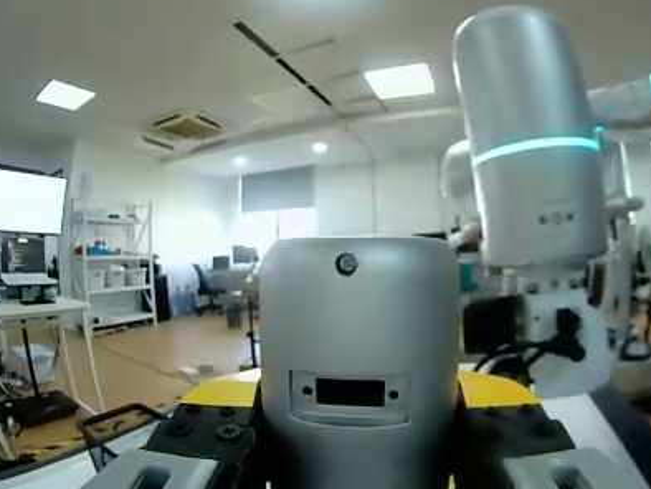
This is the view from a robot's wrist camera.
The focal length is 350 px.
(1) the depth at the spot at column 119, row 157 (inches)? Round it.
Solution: Approx. 176 in
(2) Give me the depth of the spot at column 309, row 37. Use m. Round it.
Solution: Approx. 2.39 m
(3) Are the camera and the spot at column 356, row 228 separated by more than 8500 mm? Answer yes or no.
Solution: No
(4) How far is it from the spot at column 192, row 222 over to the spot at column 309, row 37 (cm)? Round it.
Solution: Approx. 406 cm
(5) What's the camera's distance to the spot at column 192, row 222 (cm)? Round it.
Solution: Approx. 563 cm
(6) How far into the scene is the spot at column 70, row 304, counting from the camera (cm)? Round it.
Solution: Approx. 153 cm
